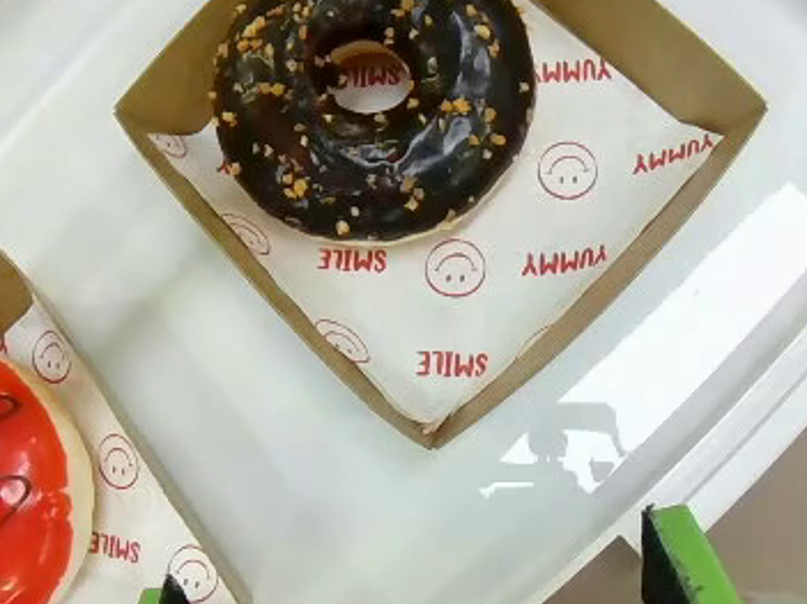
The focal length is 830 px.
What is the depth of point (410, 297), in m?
0.24
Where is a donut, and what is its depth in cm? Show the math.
Position in the image: (339, 173)
Edges: (212, 89), (532, 89)
Span in the image = 532 - 212 = 320 px
Real span ~ 9.1 cm
Depth = focal length * real span / span in the image = 830 * 9.1 / 320 = 23.6 cm
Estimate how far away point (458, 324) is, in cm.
23.6
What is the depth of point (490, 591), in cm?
22.0
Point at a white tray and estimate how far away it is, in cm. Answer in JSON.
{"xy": [389, 559], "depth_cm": 23.4}
